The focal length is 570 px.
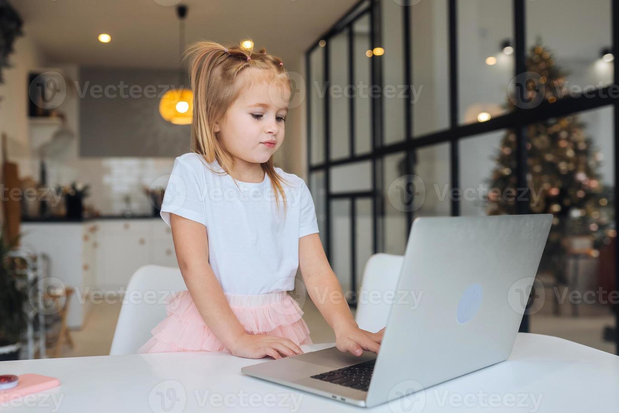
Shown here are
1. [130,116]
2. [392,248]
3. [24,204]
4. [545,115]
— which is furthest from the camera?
[130,116]

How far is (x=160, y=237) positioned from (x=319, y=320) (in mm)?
2306

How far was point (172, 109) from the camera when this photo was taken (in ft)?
14.5

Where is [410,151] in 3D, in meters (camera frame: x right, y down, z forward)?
(0.66, -0.36, 3.73)

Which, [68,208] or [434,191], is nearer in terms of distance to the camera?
[434,191]

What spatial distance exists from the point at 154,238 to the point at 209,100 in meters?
5.00

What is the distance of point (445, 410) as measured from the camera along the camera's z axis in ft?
1.99

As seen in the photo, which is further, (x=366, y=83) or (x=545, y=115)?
(x=366, y=83)

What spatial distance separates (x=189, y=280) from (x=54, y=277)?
3823 mm

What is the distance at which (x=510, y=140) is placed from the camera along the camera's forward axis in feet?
8.89

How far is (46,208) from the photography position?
16.3ft

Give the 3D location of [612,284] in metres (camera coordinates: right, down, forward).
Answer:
(1.13, 0.29, 2.11)

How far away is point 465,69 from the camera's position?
3.07 meters

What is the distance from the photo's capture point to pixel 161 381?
2.29ft

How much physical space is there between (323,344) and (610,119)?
1.65 m

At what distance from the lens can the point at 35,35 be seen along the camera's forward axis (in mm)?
5135

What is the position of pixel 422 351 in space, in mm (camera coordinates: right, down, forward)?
(128, 164, 640)

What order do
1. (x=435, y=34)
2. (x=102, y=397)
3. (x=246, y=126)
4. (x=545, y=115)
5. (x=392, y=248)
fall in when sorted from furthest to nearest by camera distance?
(x=392, y=248), (x=435, y=34), (x=545, y=115), (x=246, y=126), (x=102, y=397)

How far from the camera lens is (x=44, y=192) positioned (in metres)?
5.30

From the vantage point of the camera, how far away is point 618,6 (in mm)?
2006

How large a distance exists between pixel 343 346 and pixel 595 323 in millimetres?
1747

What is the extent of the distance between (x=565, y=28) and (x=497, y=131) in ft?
1.94
